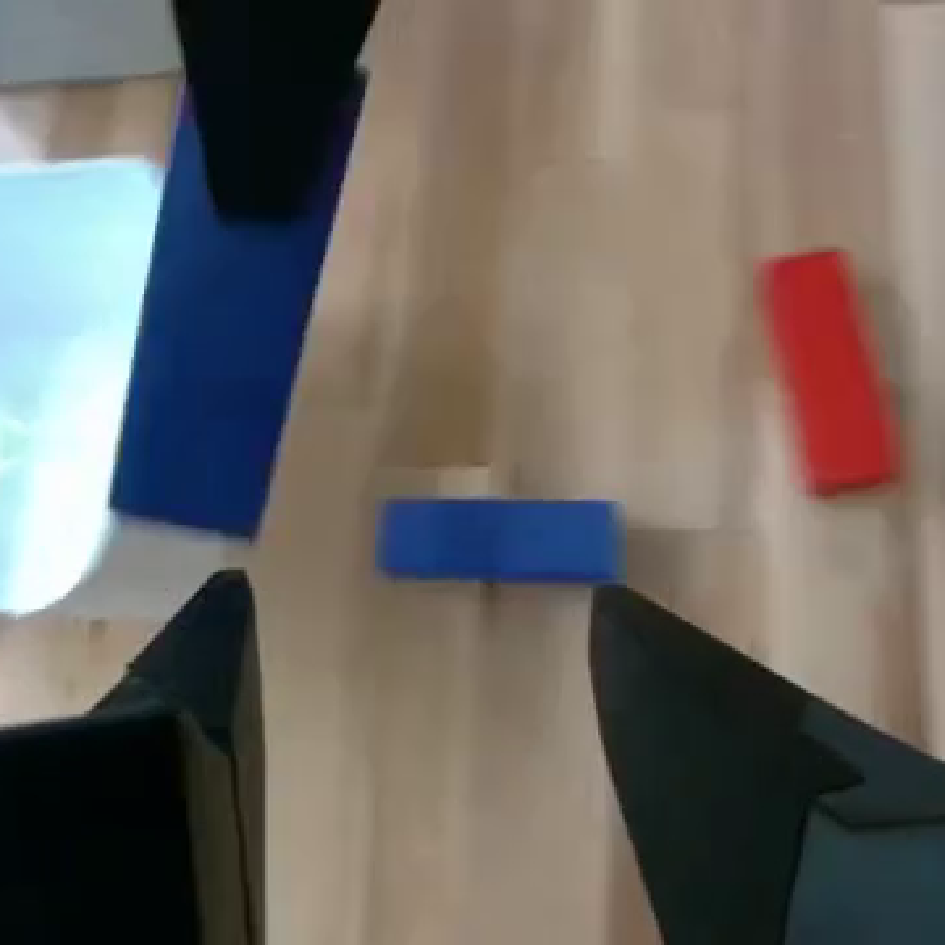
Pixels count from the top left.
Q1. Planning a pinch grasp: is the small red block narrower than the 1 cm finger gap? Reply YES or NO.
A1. NO

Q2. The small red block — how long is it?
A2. 8 cm

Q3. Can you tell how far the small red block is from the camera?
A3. 25 cm

